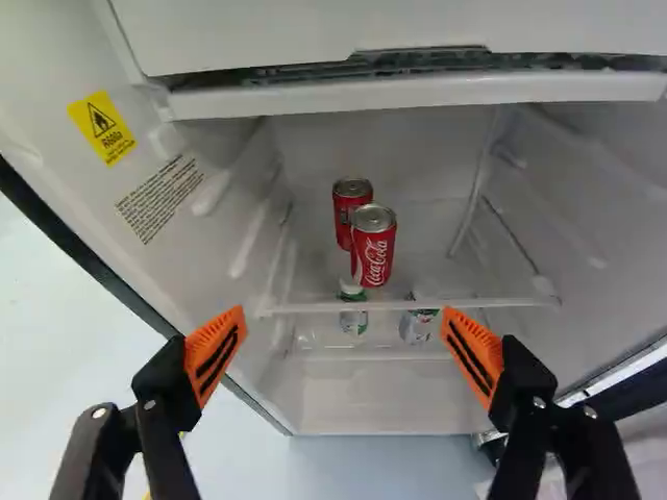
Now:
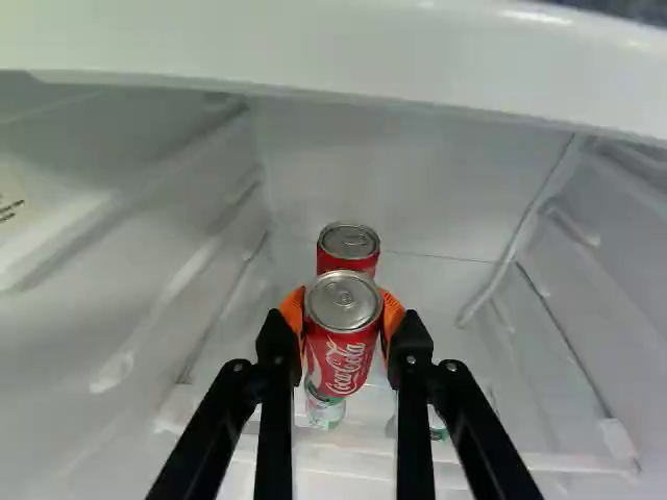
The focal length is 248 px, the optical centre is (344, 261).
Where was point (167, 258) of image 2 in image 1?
[249, 210]
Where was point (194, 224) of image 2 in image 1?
[256, 191]
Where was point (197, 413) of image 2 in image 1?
on the gripper
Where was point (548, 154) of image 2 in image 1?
[487, 108]
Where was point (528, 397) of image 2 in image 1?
[498, 287]
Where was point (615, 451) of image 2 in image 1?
[543, 292]
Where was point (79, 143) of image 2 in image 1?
[216, 143]
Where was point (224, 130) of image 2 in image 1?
[261, 129]
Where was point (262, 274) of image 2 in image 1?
[292, 234]
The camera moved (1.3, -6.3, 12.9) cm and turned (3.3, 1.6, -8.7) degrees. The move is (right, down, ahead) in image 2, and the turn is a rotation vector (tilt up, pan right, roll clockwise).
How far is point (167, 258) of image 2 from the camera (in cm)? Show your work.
In image 1: (249, 210)
Lens distortion: small
Without the rotation = (249, 210) rotated by (-3.3, -1.6, 8.7) degrees = (250, 210)
Shift in x = 250 - 167 = 83 px
Pixels from centre = 250 - 344 = -94 px
Depth = (focal length * move right - pixels from centre * move ahead) / shift = (248 * 1.3 - (-94) * 12.9) / 83 = (322.4 - (-1212.6)) / 83 = 1535 / 83 = 18.5 cm
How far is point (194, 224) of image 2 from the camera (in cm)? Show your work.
In image 1: (256, 191)
Lens distortion: small
Without the rotation = (256, 191) rotated by (-3.3, -1.6, 8.7) degrees = (260, 193)
Shift in x = 260 - 194 = 66 px
Pixels from centre = 260 - 344 = -84 px
Depth = (focal length * move right - pixels from centre * move ahead) / shift = (248 * 1.3 - (-84) * 12.9) / 66 = (322.4 - (-1083.6)) / 66 = 1406 / 66 = 21.3 cm
